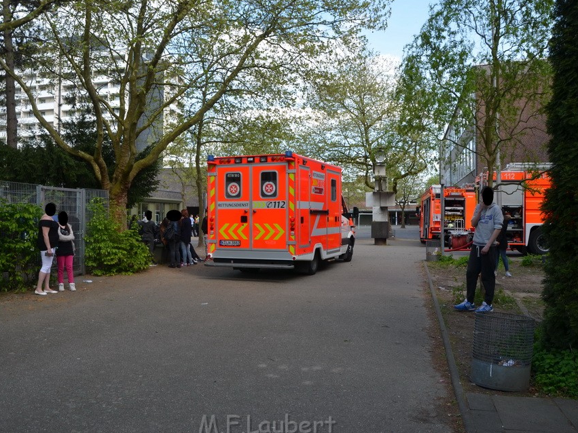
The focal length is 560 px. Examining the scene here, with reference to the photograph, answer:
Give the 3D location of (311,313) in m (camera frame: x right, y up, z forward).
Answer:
(0.35, -1.55, 9.00)

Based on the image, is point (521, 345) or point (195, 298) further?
point (195, 298)

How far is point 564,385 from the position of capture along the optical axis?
5094 mm

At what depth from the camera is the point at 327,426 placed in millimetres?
4341

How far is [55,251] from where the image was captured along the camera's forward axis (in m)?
11.1

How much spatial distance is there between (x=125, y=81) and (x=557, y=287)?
12997mm

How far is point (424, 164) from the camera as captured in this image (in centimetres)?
3573

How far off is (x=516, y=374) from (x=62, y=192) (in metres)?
10.7

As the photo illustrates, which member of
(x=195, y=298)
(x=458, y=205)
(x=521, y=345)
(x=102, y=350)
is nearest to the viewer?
(x=521, y=345)

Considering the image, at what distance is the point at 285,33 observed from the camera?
616 inches

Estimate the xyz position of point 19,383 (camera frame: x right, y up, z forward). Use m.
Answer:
(-2.56, -1.59, 5.25)

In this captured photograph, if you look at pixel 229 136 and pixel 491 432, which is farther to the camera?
pixel 229 136

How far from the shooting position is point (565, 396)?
5.01 m

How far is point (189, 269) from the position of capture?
15.8 metres

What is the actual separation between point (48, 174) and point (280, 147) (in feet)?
27.9

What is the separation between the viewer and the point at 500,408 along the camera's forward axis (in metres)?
4.70

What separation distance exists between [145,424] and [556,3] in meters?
5.48

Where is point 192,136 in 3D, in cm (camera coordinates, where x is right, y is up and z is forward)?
(-431, 360, 2501)

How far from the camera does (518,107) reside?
12.3 m

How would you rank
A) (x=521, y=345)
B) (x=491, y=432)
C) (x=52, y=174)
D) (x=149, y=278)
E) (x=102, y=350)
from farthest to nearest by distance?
(x=52, y=174) > (x=149, y=278) > (x=102, y=350) > (x=521, y=345) > (x=491, y=432)

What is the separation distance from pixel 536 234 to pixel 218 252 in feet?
43.2

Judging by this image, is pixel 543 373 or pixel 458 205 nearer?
pixel 543 373

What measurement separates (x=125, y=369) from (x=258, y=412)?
185cm
